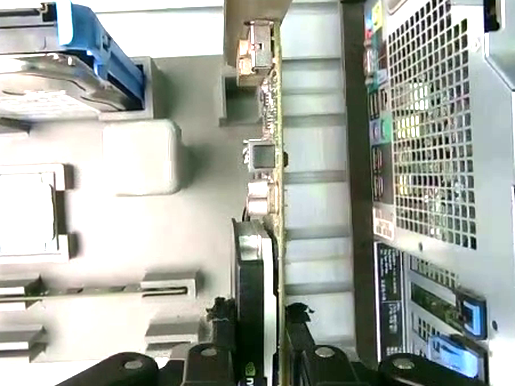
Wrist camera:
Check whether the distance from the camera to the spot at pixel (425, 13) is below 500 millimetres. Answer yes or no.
Yes
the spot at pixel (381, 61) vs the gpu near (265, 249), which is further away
spot at pixel (381, 61)
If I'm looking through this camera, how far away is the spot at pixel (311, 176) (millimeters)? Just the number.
322
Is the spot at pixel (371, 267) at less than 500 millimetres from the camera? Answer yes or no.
Yes
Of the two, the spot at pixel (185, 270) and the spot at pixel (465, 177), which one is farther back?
spot at pixel (185, 270)
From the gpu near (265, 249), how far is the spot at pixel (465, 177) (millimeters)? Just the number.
101
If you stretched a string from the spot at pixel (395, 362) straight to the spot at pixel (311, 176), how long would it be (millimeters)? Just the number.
223
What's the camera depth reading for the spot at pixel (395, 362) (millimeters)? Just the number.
105
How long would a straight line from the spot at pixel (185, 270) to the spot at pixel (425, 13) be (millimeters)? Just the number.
216
